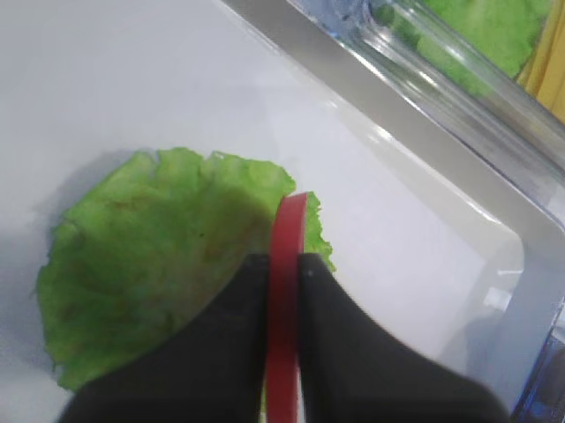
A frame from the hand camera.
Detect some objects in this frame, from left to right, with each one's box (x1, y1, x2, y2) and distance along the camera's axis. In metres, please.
1. clear plastic container: [0, 0, 565, 423]; 0.248 m
2. green lettuce leaf: [37, 148, 333, 390]; 0.170 m
3. clear plastic container: [291, 0, 565, 180]; 0.200 m
4. green lettuce leaf: [373, 0, 552, 95]; 0.223 m
5. yellow stick: [516, 57, 534, 86]; 0.227 m
6. yellow stick: [525, 0, 565, 96]; 0.229 m

